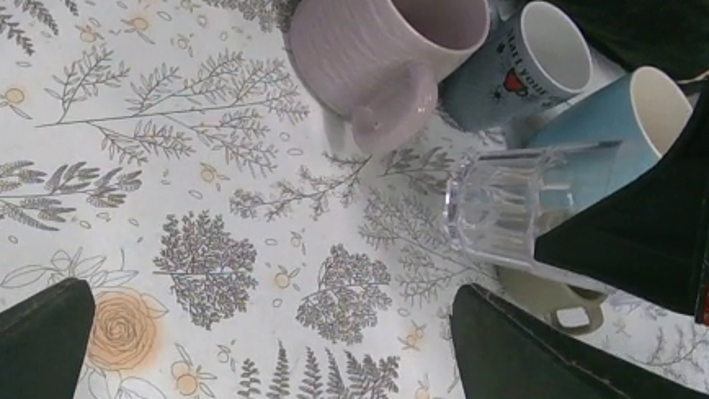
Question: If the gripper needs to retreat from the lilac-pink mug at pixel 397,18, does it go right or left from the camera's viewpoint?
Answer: left

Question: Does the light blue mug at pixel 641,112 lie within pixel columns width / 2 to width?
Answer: yes

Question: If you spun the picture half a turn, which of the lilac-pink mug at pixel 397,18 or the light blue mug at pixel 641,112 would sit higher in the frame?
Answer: the light blue mug

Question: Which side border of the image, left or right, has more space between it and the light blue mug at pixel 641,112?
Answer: left

